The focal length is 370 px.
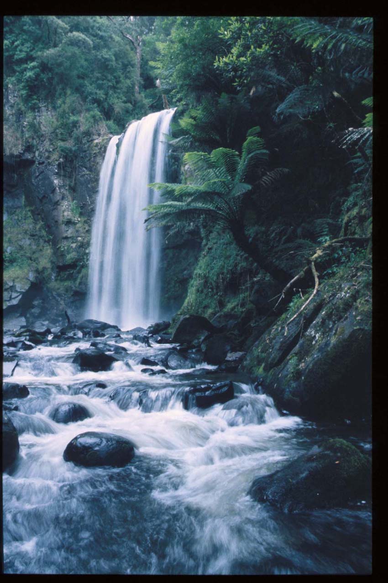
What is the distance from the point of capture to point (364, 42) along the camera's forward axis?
11.9 feet

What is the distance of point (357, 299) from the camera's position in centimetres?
432

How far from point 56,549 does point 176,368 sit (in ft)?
15.6

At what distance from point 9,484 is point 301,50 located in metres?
8.02

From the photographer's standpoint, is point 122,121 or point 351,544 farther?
point 122,121

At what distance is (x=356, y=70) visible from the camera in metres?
5.02

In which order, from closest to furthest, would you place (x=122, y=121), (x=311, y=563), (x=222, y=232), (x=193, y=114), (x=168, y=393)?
1. (x=311, y=563)
2. (x=168, y=393)
3. (x=193, y=114)
4. (x=222, y=232)
5. (x=122, y=121)

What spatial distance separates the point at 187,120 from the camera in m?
7.45

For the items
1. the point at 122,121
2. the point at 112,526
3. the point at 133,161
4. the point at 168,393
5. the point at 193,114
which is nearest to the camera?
the point at 112,526

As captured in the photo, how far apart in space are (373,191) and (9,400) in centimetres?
515

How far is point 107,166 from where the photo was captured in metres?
16.6

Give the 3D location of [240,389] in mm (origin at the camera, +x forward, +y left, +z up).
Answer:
(5250, -664, -1390)

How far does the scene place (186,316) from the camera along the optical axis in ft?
28.7

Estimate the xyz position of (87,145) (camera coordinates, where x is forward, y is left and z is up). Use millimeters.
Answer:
(17375, 5007, 6872)

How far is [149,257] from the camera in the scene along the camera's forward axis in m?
15.4

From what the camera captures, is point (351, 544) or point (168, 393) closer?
point (351, 544)

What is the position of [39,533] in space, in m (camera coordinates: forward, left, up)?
(2.53, 1.05, -1.66)

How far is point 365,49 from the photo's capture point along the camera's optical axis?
391 cm

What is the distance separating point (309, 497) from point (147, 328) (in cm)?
1073

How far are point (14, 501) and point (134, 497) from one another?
95 cm

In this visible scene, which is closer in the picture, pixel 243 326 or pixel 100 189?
pixel 243 326

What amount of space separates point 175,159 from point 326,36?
1145 centimetres

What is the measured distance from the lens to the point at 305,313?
520 cm
